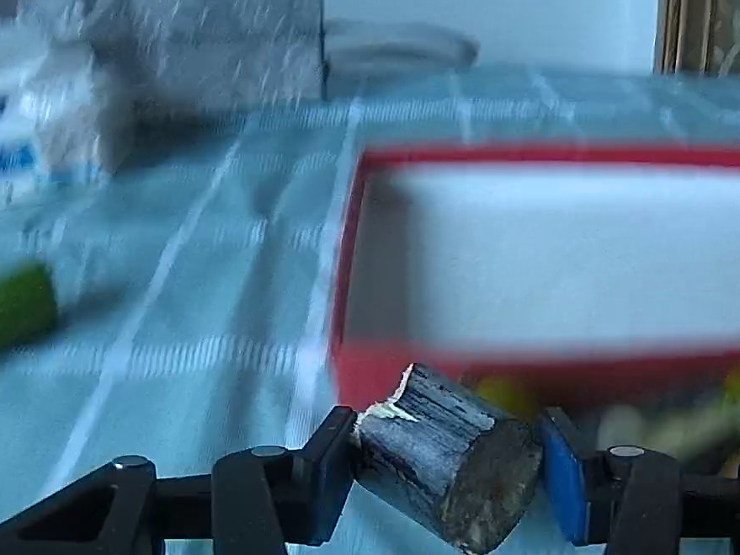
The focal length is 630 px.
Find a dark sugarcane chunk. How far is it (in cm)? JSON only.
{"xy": [455, 464], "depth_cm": 12.2}
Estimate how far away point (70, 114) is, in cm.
37.1
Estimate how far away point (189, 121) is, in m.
0.51
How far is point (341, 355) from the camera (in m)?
0.20
